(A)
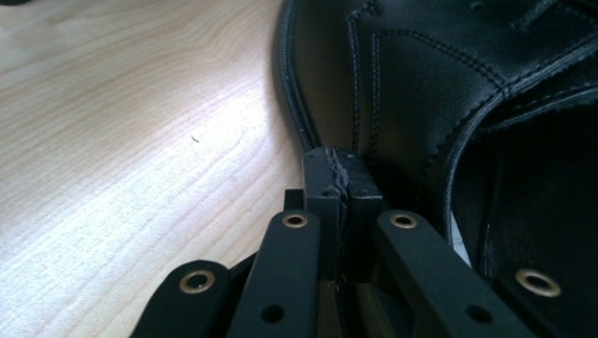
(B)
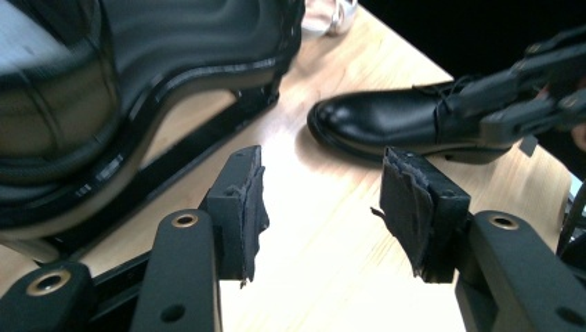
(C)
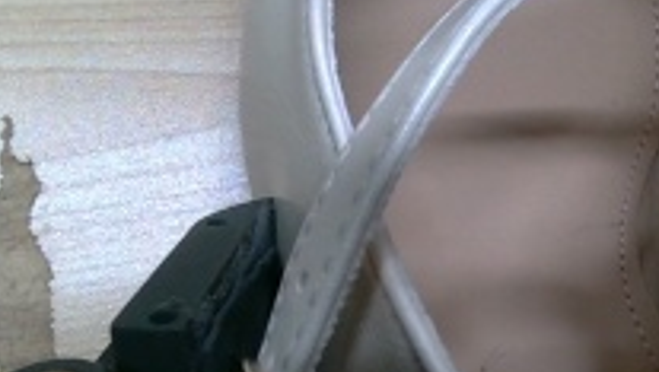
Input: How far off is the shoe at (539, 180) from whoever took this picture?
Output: approx. 10.8 centimetres
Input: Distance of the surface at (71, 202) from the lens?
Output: approx. 12.1 centimetres
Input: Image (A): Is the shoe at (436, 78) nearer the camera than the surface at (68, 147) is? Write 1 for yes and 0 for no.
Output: 1
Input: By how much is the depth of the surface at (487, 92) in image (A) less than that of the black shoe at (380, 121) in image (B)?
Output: 23.8 centimetres
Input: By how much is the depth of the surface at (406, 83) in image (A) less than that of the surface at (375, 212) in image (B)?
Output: 23.3 centimetres
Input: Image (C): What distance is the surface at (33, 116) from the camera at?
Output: approx. 12.3 centimetres
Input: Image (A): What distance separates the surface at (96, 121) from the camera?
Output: approx. 13.3 centimetres
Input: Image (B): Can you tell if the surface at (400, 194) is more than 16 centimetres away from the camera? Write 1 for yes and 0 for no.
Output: 0
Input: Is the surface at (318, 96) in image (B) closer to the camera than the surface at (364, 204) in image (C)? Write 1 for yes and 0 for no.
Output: 0
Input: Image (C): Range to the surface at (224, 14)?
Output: approx. 12.8 centimetres
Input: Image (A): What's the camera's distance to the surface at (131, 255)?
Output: approx. 12.2 centimetres
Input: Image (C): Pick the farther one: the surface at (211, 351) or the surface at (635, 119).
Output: the surface at (635, 119)
